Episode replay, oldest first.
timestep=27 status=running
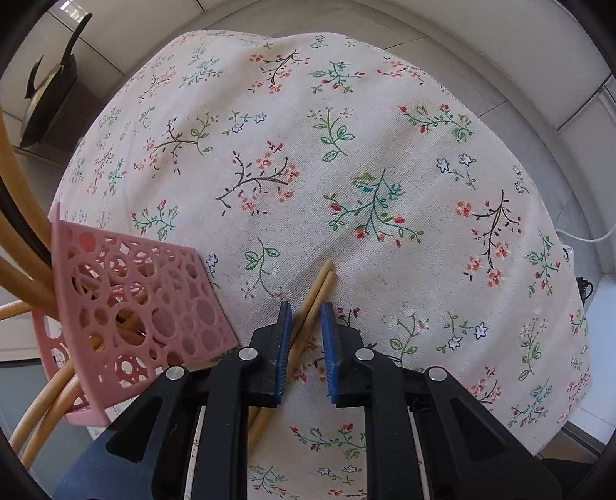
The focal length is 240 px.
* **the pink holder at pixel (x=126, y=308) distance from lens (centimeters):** 6.7
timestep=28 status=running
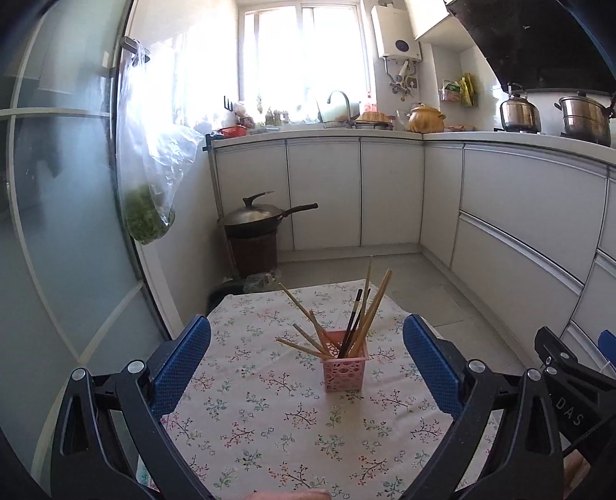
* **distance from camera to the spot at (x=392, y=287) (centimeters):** 115.6
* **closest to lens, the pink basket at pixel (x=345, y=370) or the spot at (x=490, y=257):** pink basket at pixel (x=345, y=370)
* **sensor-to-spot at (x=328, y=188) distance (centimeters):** 128.4
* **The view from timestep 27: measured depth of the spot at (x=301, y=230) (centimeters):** 13.2
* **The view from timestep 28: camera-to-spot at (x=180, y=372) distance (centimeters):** 7.8
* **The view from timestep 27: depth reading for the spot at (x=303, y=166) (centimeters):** 13.6
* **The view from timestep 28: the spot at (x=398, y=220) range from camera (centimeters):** 137.4
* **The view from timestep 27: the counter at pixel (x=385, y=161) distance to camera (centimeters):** 12.7
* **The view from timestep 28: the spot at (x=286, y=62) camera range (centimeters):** 147.8
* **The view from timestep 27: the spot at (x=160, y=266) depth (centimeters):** 10.0
